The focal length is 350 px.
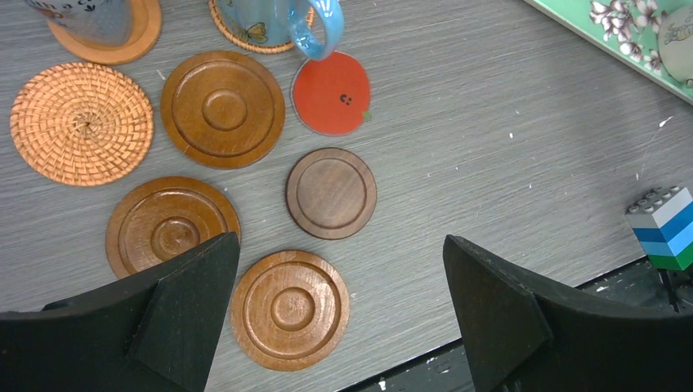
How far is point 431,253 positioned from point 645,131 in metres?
0.335

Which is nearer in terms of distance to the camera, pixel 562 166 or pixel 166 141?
pixel 166 141

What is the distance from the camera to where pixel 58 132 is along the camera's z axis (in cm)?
29.3

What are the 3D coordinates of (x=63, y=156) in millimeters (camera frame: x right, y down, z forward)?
(-237, -34, 292)

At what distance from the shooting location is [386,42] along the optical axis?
0.372 m

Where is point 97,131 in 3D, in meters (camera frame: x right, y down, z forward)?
(-0.214, -0.057, 0.300)

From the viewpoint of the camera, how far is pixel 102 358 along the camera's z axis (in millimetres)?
66

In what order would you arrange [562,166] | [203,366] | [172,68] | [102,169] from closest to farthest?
[203,366] → [102,169] → [172,68] → [562,166]

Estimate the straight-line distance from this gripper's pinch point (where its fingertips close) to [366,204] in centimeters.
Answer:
20.1

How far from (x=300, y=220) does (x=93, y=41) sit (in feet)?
0.738

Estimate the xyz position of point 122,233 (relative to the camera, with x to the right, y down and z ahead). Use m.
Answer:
(-0.189, 0.031, 0.296)

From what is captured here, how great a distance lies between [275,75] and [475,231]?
26.3 cm

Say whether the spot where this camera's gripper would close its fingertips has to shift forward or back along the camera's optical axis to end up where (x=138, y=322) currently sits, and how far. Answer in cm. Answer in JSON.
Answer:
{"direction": "back", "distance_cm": 7.2}

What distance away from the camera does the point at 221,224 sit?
31.5 cm

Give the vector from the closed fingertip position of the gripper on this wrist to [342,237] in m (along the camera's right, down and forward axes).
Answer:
(0.000, 0.021, 0.192)

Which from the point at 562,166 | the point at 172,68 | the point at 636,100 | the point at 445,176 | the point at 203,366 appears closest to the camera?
the point at 203,366

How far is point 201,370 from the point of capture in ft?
0.365

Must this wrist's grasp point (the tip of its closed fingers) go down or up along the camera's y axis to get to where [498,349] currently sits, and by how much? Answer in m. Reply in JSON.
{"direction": "down", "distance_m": 0.024}

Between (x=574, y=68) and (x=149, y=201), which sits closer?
(x=149, y=201)

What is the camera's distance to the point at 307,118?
34.5 cm

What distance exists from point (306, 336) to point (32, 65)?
33.3 cm

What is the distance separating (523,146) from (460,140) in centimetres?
8.0

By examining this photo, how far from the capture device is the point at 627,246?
428 mm

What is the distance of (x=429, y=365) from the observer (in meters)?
0.360

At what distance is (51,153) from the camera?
291 millimetres

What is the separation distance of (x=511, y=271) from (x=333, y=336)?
0.263m
